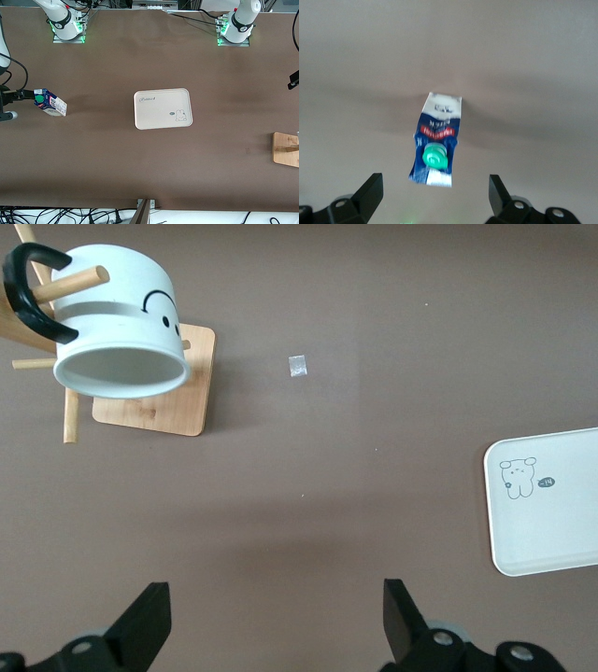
**Question:** What is the forward (approach-axis) distance from the jaw tips to the cup @ (116, 328), in inches?
**Answer:** 3.7 inches more.

**Question:** Along the gripper's own up/down axis, how far is the cup @ (116, 328) from the gripper's pointing line, in inches?
**Answer:** The cup @ (116, 328) is 5.5 inches up.

**Question:** On which side, left or right, of the fingers is the cup @ (116, 328)?
**Answer:** left

